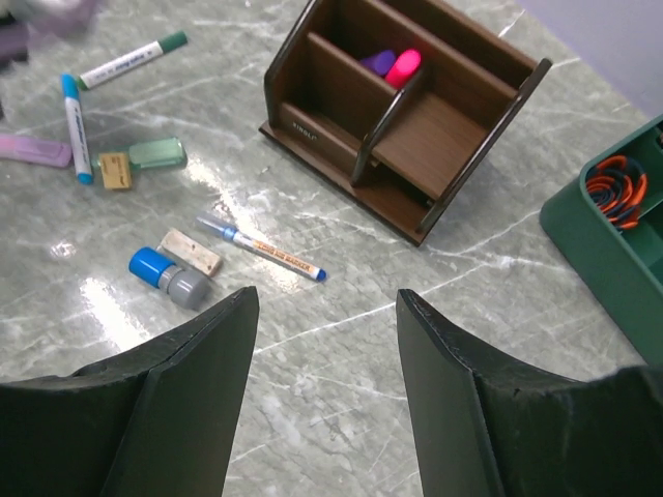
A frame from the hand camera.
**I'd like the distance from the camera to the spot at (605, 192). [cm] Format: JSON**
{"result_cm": 39.8}

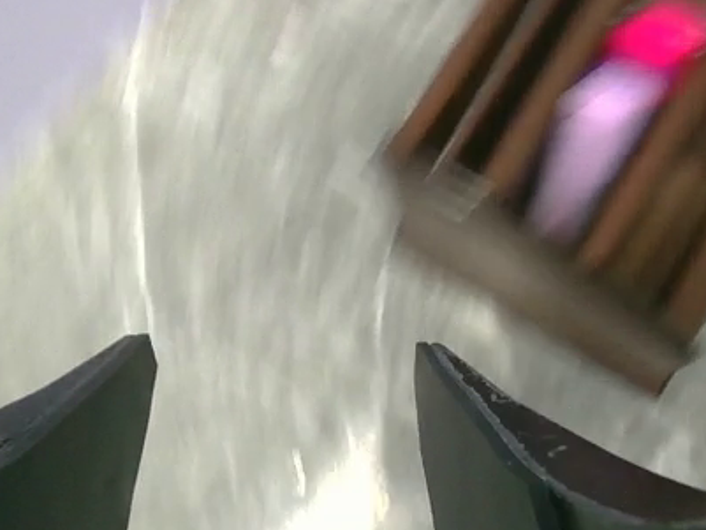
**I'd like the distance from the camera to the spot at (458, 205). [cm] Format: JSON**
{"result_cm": 24.1}

